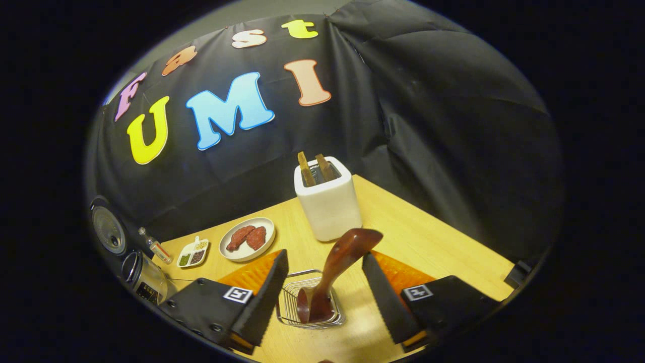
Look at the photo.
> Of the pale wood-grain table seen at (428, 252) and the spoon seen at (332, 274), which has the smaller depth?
spoon
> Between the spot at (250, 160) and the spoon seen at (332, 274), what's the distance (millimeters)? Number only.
638
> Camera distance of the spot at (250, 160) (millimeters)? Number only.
633
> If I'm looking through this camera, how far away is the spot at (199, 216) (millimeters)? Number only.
590
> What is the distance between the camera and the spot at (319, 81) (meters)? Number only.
0.64
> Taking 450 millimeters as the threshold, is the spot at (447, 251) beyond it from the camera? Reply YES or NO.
NO.
